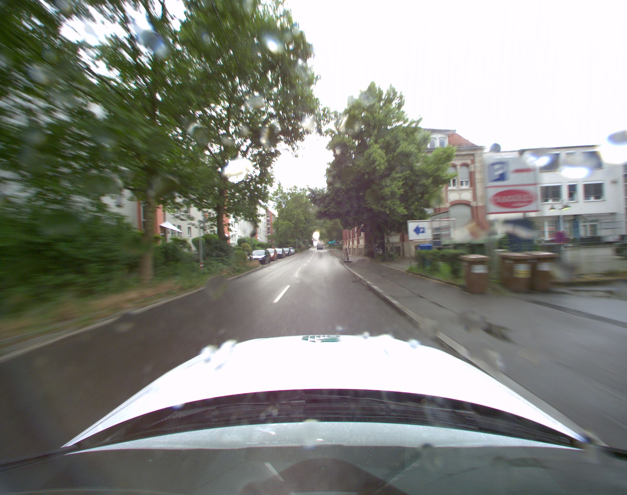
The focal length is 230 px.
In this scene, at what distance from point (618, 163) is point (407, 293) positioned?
32564 mm

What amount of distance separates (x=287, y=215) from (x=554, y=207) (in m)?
44.5

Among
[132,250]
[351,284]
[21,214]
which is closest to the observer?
[21,214]

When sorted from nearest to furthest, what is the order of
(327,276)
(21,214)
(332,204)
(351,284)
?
(21,214) → (351,284) → (327,276) → (332,204)

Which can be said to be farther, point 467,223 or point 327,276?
point 467,223

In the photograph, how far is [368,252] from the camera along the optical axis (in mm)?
21647

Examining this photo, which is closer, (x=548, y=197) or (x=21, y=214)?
(x=21, y=214)

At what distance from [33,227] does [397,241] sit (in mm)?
23081

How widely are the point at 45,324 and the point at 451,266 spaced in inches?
414

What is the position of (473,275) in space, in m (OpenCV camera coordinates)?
(4.37, 0.81, 6.59)

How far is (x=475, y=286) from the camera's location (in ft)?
21.6

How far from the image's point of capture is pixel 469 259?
21.4 ft

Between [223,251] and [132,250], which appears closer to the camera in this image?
[132,250]

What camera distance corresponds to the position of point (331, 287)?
9.03 meters

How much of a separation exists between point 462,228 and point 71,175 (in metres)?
27.1

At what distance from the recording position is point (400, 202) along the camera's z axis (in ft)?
55.1

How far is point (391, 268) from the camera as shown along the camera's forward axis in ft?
44.4

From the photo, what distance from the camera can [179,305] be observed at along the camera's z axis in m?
6.67

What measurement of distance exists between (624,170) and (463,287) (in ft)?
112

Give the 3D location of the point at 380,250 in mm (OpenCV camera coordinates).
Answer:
(5081, 319, 18897)

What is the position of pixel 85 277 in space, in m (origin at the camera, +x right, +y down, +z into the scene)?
(-6.46, 0.85, 6.52)

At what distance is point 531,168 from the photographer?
7.01 metres

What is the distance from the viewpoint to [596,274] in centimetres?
727
